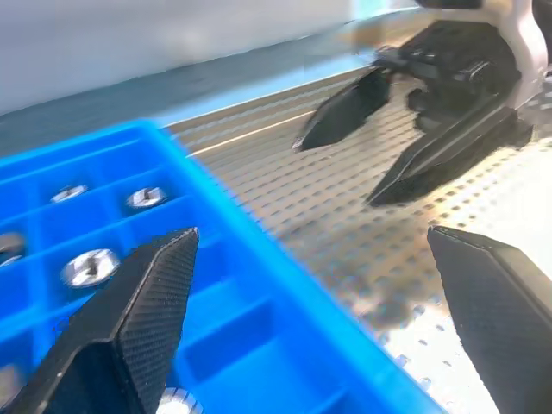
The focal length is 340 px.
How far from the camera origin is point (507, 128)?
15.7 centimetres

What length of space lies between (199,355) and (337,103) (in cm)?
15.6

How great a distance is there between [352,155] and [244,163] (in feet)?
0.39

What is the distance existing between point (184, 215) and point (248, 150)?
19.0 centimetres

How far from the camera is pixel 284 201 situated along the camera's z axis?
31.5cm

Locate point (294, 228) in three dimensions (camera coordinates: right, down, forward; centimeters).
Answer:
(1.5, 1.8, 28.4)

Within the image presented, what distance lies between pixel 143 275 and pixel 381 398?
8.9 centimetres

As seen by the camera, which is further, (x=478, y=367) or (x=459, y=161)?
(x=459, y=161)

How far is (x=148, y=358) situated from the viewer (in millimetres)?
68

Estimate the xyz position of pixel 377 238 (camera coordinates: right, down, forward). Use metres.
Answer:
(0.079, 0.025, 0.265)

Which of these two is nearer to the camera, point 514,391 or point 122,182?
point 514,391

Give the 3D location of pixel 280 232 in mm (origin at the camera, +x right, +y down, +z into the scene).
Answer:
(3, 21, 282)

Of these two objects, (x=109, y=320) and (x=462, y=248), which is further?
(x=462, y=248)

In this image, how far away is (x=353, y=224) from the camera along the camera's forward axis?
0.28m

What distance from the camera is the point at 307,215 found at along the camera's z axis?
29.6 cm

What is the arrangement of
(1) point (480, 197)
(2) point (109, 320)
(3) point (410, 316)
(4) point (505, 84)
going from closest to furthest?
(2) point (109, 320)
(4) point (505, 84)
(3) point (410, 316)
(1) point (480, 197)

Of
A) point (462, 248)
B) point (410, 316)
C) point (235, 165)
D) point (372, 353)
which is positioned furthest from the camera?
point (235, 165)

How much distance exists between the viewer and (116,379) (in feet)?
0.20

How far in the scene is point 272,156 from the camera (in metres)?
0.39

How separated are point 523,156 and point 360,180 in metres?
0.17

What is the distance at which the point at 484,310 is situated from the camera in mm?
76

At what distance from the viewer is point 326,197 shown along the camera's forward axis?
0.31m

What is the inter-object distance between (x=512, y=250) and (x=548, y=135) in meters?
0.39
